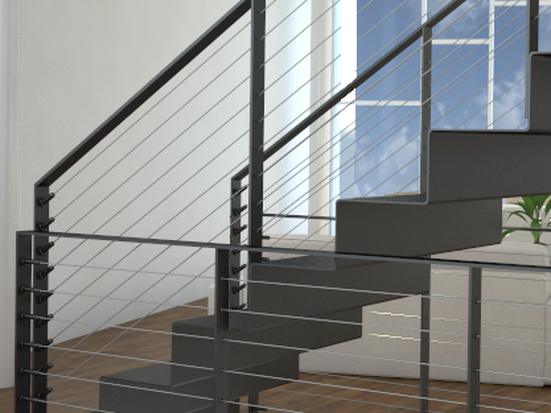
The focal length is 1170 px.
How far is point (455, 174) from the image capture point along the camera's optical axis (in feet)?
8.89

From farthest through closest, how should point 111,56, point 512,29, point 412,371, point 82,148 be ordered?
point 512,29 > point 111,56 > point 412,371 > point 82,148

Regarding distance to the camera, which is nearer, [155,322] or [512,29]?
[155,322]

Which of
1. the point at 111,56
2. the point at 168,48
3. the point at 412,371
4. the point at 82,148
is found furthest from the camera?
the point at 168,48

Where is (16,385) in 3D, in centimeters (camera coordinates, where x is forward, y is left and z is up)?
(331, 69, -48)

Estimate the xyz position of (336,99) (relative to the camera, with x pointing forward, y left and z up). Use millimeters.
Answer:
(3791, -197, 347)

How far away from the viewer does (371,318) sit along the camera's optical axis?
4.82 metres

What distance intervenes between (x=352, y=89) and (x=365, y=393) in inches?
52.2

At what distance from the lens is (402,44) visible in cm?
362

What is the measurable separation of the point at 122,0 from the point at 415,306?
7.97ft

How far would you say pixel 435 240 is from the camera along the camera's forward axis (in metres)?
3.16

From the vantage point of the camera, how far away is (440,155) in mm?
2645

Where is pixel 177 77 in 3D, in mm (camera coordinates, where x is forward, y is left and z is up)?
(6792, 553, 743)

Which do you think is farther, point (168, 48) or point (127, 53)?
point (168, 48)

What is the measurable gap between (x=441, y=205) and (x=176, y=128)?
12.4 ft

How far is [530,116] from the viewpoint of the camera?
2.46m

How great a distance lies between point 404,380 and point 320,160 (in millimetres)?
3872

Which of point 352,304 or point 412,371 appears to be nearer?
point 352,304

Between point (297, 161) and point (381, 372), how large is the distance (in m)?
4.15

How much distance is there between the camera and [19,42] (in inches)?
183

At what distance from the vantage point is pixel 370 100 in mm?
9376

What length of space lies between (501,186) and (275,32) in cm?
552

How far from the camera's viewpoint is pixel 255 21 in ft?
9.45
